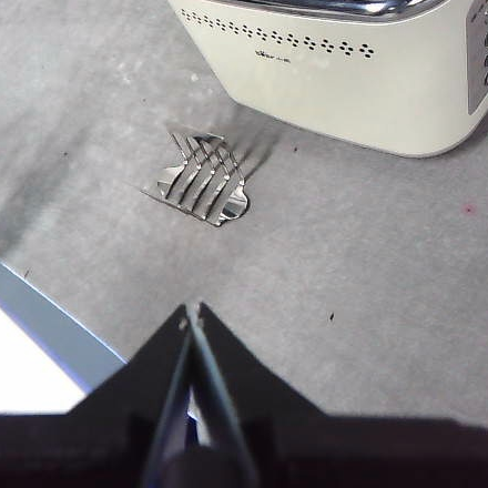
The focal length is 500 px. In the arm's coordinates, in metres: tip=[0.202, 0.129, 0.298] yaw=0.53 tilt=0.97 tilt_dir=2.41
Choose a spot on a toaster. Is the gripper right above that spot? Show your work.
Toaster: pixel (382, 52)
Spot straight below the gripper: (354, 456)
Error right in the image ≈ 0.068 m
Error up in the image ≈ 0.206 m
Image right, in the arm's axes = (cos(yaw), sin(yaw)) = (cos(0.53), sin(0.53)) = (0.863, 0.506)
Image up, in the arm's axes = (-sin(yaw), cos(yaw)) = (-0.506, 0.863)
Move = error right × image right + error up × image up = 0.068 × (0.863, 0.506) + 0.206 × (-0.506, 0.863) = (-0.046, 0.212) m
Goal = tip + move = (0.202, 0.129) + (-0.046, 0.212) = (0.156, 0.341) m
Length of the move = √((-0.046)² + 0.212²) = 0.217 m
Lined up (within 0.02 m)? 0.217 ≥ 0.02, so no
